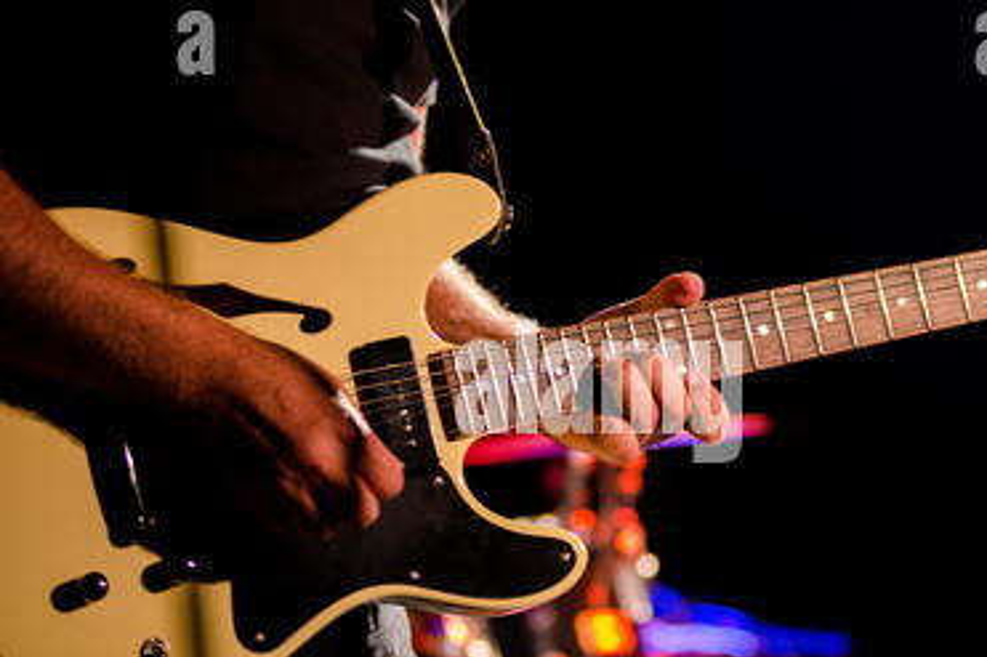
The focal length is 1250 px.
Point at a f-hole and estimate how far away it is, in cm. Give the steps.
Position in the image: (238, 301)
Endpoints: (113, 262), (331, 323)
Apparent size = √((331 − 113)² + (323 − 262)²) = 226 px
Actual size ≈ 14.2 cm
Distance = focal length × actual size / apparent size = 1250 × 14.2 / 226 = 78.5 cm
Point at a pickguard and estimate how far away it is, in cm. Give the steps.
Position in the image: (349, 562)
Endpoints: (110, 525), (573, 551)
Apparent size = √((573 − 110)² + (551 − 525)²) = 464 px
Actual size ≈ 29.1 cm
Distance = focal length × actual size / apparent size = 1250 × 29.1 / 464 = 78.4 cm
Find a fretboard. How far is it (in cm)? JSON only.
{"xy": [764, 328], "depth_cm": 90.8}
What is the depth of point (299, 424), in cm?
72.6
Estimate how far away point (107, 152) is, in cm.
82.3
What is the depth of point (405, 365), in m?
0.813
